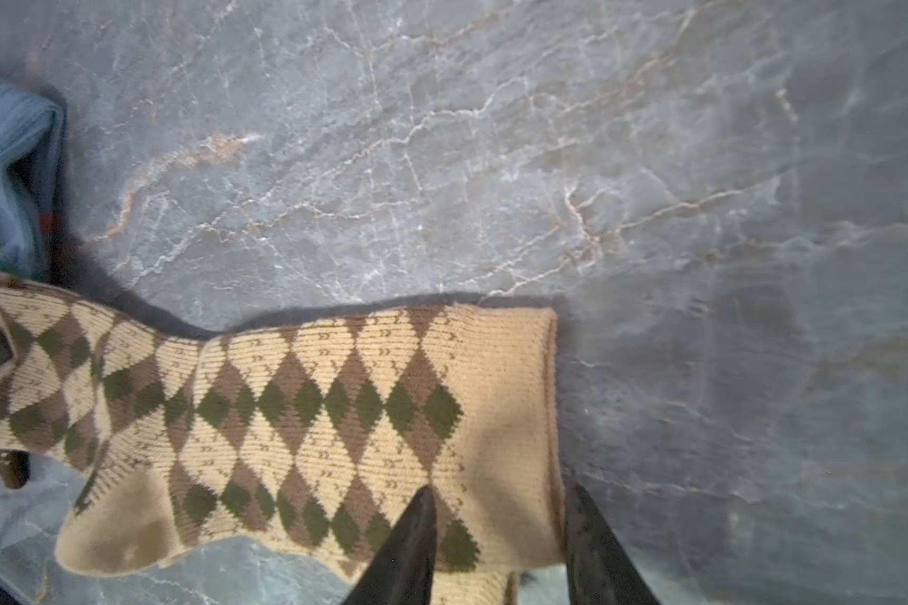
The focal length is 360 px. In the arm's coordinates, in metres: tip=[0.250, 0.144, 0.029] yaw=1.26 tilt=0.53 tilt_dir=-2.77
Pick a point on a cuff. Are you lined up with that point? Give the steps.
Cuff: at (508, 418)
Going straight down, the gripper lands at: (509, 492)
Offset right in the picture ≈ -0.001 m
Offset up in the picture ≈ 0.020 m
Picture right, in the arm's axes = (cos(yaw), sin(yaw)) = (cos(1.26), sin(1.26)) = (0.306, 0.952)
Picture up, in the arm's axes = (-sin(yaw), cos(yaw)) = (-0.952, 0.306)
Move = offset right * picture right + offset up * picture up = -0.001 * (0.306, 0.952) + 0.020 * (-0.952, 0.306) = (-0.019, 0.005) m
Goal = tip + move = (0.250, 0.144) + (-0.019, 0.005) = (0.231, 0.149) m
Distance to move = sqrt((-0.019)^2 + 0.005^2) = 0.01965 m
Lined up (within 0.02 m)? 0.01965 < 0.02, so yes
